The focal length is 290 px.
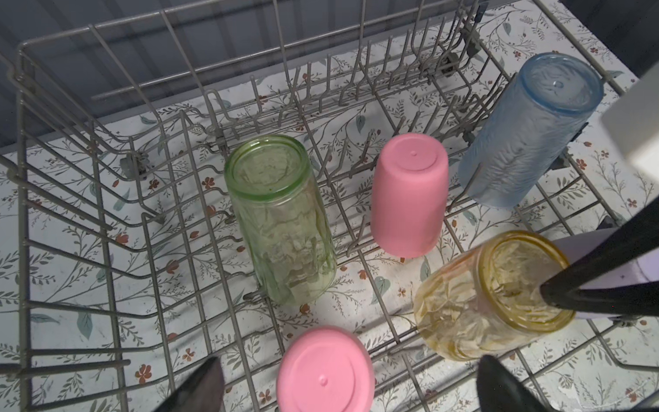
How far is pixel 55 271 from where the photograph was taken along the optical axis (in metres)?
0.370

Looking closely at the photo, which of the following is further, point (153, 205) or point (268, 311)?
point (153, 205)

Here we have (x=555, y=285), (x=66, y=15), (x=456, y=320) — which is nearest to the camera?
(x=555, y=285)

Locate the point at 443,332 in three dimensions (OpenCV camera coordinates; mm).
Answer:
(97, 100, 242)

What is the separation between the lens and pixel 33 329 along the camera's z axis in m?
0.345

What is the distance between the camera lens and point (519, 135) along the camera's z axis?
0.252 m

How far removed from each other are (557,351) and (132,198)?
0.544 m

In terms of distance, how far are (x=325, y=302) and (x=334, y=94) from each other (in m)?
0.293

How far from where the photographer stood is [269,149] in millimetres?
221

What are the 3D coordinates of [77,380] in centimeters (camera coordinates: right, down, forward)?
(-25.9, 16.8, 32.4)

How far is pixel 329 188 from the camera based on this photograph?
15.79 inches

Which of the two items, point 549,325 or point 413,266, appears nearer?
point 549,325

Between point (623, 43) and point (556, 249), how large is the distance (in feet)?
1.985

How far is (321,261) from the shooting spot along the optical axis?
0.266 metres

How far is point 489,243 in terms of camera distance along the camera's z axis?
0.186 meters

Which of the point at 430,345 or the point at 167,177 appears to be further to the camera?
the point at 167,177

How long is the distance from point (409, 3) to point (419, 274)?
0.448m

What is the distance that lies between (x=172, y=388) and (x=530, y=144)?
40.5 cm

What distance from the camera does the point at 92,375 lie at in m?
0.325

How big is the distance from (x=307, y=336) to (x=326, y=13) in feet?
1.525

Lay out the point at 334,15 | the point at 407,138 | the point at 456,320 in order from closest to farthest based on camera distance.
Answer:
the point at 456,320 → the point at 407,138 → the point at 334,15

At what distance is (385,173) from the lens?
250 mm

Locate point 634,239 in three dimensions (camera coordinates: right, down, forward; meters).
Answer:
(0.143, 0.015, 0.127)
